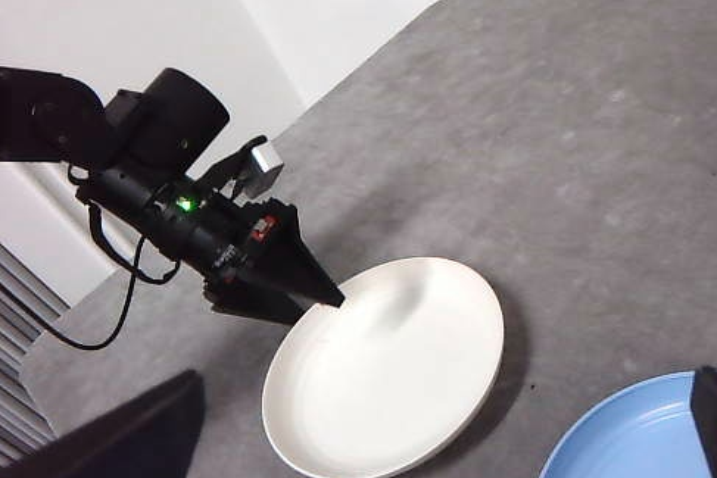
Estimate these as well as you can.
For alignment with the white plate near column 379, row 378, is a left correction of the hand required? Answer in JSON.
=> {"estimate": true}
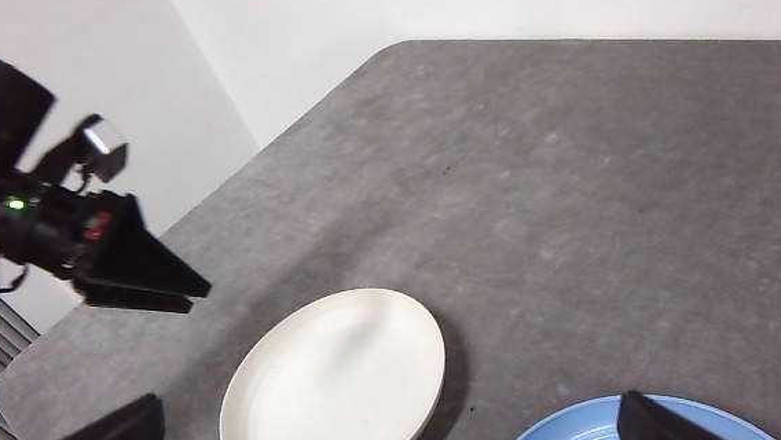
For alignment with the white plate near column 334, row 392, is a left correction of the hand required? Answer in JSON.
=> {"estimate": true}
